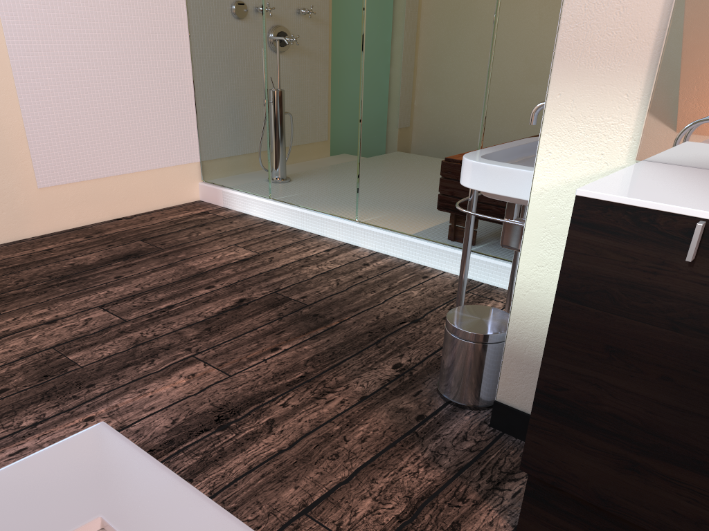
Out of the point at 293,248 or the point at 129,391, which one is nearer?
the point at 129,391

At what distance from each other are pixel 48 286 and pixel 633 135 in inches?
96.8

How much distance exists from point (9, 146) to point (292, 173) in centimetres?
147

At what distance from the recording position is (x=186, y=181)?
404cm

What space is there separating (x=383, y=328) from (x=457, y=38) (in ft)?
4.26

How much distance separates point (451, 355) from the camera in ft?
6.26

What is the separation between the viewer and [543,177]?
1.50 metres

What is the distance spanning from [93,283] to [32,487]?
2.33m

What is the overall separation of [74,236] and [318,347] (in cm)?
186

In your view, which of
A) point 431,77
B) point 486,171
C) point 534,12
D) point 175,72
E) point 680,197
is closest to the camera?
point 680,197

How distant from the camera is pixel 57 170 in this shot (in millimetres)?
3368

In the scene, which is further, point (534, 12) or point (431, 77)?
point (431, 77)

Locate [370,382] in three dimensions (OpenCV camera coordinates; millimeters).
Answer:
(55, 313, 2087)

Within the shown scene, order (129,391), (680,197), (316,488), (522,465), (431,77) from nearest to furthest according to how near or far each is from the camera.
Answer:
(680,197) → (522,465) → (316,488) → (129,391) → (431,77)

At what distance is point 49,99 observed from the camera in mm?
3226

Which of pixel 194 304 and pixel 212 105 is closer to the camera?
pixel 194 304

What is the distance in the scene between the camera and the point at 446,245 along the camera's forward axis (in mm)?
3027

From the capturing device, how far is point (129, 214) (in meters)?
3.79

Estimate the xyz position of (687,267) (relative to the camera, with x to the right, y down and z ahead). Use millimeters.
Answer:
(542, -36, 997)

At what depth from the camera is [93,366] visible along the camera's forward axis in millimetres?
2131

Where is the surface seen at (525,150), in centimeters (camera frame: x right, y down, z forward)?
(58, -48, 210)

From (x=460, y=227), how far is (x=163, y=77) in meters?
2.07

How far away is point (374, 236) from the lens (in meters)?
3.26
